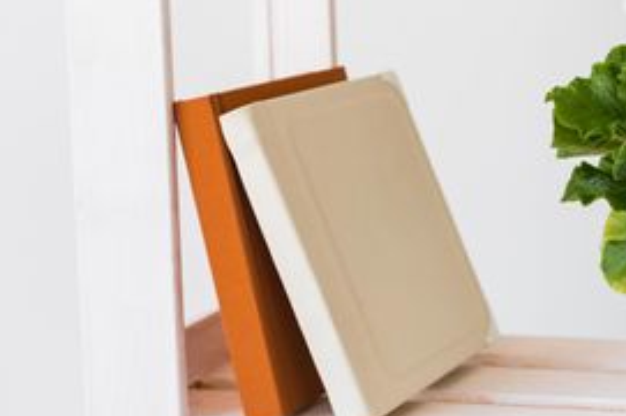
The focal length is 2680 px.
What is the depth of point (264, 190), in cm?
158.1
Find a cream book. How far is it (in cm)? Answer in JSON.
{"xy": [361, 241], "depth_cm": 164.6}
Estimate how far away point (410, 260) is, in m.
1.70
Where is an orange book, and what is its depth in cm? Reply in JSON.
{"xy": [248, 257], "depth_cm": 158.8}
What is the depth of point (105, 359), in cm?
158.3
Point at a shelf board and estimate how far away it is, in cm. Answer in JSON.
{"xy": [620, 410], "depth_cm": 160.2}
